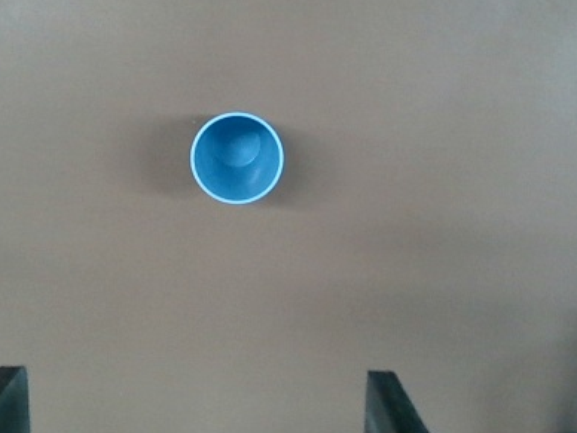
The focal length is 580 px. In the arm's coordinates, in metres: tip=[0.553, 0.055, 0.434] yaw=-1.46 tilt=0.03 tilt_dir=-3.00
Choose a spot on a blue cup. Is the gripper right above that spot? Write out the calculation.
Blue cup: at (238, 149)
Spot straight below the gripper: (224, 176)
Error right in the picture ≈ 0.014 m
Error up in the picture ≈ 0.022 m
Picture right, in the arm's axes = (cos(yaw), sin(yaw)) = (cos(-1.46), sin(-1.46)) = (0.111, -0.994)
Picture up, in the arm's axes = (-sin(yaw), cos(yaw)) = (0.994, 0.111)
Move = error right * picture right + error up * picture up = 0.014 * (0.111, -0.994) + 0.022 * (0.994, 0.111) = (0.023, -0.011) m
New position = tip + move = (0.553, 0.055) + (0.023, -0.011) = (0.576, 0.044) m
Distance to move = sqrt(0.023^2 + (-0.011)^2) = 0.025 m
Lined up (within 0.02 m)? 0.025 >= 0.02, so no
